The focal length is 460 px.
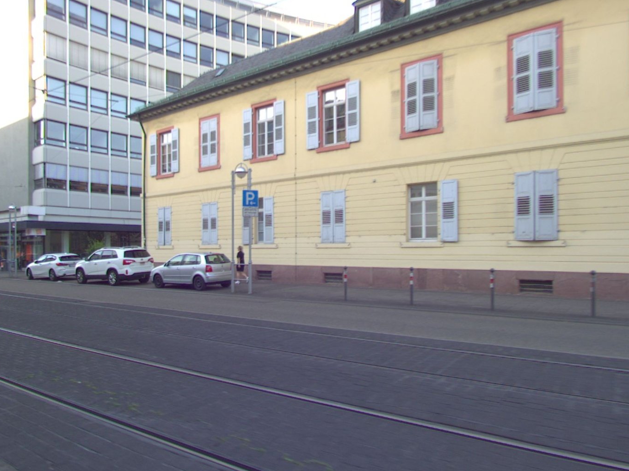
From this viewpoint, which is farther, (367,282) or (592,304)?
(367,282)

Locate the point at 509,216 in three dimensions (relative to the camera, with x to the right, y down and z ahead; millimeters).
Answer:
(5946, -565, 15005)

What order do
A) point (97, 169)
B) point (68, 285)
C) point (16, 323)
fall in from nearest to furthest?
1. point (16, 323)
2. point (68, 285)
3. point (97, 169)

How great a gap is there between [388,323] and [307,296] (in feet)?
18.7

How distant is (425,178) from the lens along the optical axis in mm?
16419

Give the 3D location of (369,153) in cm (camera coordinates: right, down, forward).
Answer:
(201, -295, 1761)

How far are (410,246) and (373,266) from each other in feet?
5.29

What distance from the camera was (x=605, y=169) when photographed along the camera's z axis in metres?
13.7

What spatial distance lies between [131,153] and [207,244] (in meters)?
20.8

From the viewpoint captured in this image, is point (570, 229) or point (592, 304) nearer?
point (592, 304)

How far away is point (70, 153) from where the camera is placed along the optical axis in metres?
34.3

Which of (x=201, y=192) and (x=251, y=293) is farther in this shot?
(x=201, y=192)

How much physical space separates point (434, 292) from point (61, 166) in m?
30.4

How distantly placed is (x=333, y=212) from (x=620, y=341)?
11.4 m

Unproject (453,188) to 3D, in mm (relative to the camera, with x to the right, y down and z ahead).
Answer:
(4527, -1488, 15841)

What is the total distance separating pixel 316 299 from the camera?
47.5 feet

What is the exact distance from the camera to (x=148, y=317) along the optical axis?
31.5ft

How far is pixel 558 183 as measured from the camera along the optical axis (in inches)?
563

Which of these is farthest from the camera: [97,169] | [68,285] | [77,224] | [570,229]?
[97,169]

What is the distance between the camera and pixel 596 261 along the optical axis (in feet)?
45.2

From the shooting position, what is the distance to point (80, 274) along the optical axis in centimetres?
2138

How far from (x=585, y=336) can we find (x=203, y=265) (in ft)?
40.5

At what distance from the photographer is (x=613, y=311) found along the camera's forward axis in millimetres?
11463
